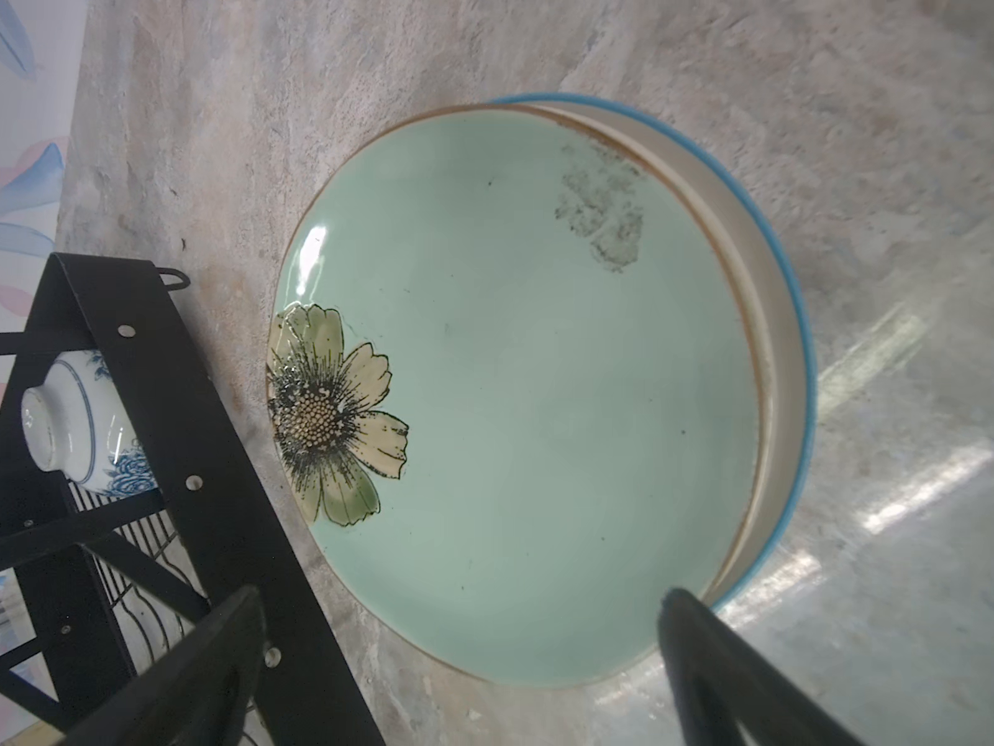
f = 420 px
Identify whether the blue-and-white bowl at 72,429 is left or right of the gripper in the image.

left

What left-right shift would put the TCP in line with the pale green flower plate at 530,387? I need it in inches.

right by 1.1 inches

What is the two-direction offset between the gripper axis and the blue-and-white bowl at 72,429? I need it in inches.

left by 9.2 inches, down by 2.1 inches

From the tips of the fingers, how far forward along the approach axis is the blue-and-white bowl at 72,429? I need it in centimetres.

15.2 centimetres

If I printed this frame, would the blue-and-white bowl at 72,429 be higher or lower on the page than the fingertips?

higher

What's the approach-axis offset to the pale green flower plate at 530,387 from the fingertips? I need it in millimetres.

82 millimetres

